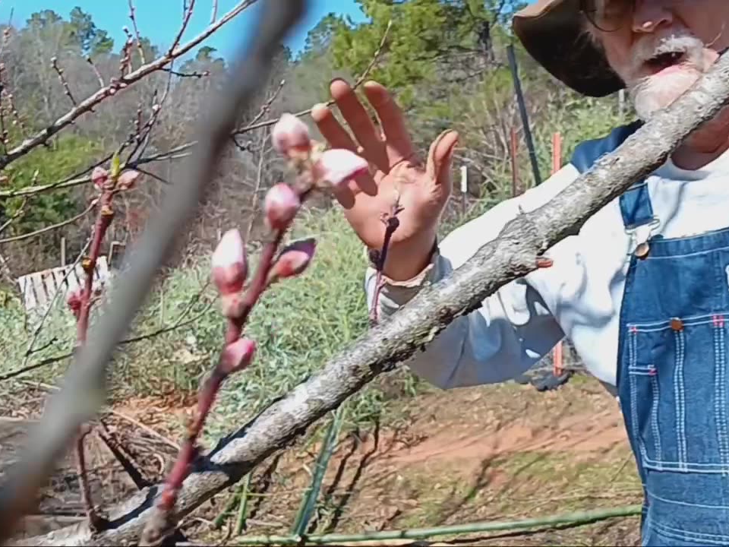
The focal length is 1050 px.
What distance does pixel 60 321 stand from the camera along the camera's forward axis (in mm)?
4676

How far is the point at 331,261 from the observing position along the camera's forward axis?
5640 millimetres

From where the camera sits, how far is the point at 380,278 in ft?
2.29

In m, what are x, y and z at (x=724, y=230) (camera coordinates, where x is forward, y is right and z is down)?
(1.27, 0.44, -0.05)

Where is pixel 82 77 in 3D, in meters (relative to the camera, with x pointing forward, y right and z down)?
(3.04, -0.81, -0.56)

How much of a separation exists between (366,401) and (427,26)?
5.02 meters

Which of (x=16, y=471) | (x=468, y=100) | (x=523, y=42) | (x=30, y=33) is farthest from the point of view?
(x=468, y=100)

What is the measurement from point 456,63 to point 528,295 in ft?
29.5

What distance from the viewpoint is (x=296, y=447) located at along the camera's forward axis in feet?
15.3

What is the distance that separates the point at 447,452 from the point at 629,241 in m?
3.35

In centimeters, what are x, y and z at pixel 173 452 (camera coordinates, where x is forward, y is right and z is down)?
(363, -66, 61)

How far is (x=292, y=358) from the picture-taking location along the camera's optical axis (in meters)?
4.99

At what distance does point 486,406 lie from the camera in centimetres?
509

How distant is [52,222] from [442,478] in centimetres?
184

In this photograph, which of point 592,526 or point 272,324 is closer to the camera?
point 592,526

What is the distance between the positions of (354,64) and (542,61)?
276 inches

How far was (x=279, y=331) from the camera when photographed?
5141mm

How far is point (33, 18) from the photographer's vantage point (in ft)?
8.79

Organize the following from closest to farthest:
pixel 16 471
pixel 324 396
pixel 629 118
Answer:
pixel 16 471 < pixel 324 396 < pixel 629 118

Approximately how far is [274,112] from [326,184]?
228 cm

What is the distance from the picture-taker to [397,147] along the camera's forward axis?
1.04 meters

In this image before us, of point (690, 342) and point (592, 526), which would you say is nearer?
point (690, 342)

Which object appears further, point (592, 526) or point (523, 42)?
point (592, 526)
